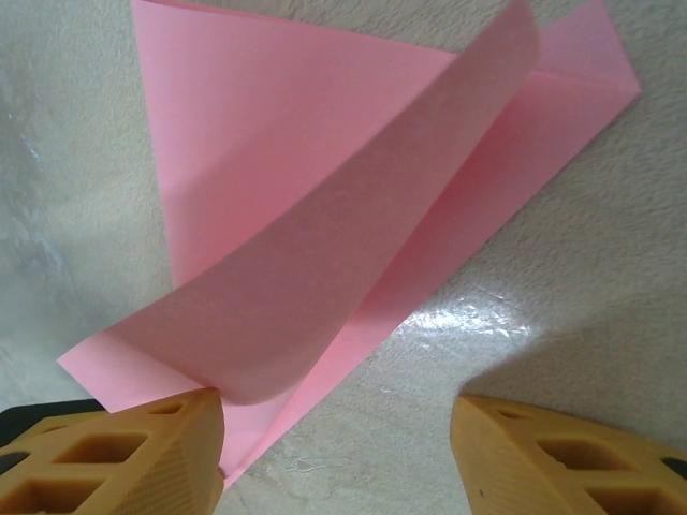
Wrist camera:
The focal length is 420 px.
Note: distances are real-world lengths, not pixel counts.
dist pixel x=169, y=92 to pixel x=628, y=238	3.6 inches
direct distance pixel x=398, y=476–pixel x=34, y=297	7.0 inches
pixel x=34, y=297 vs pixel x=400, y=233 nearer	pixel x=400, y=233
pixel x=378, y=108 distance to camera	2.7 inches
